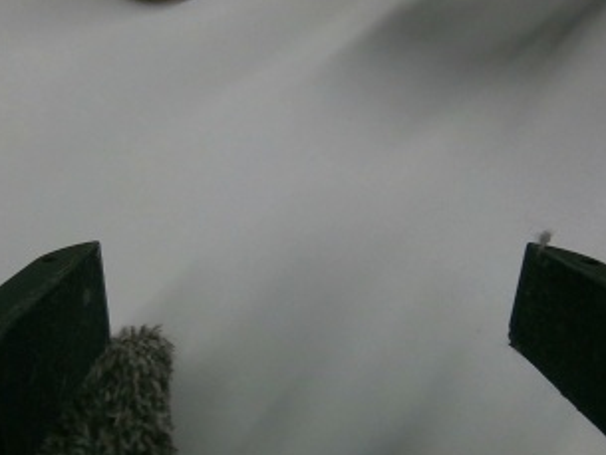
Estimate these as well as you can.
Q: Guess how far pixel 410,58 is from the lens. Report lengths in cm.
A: 24.6
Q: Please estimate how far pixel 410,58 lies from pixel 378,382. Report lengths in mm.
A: 181
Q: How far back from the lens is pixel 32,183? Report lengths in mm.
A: 187
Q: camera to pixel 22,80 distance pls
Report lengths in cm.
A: 23.0
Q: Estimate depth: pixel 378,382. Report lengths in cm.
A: 14.2
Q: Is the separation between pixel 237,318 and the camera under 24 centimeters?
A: Yes
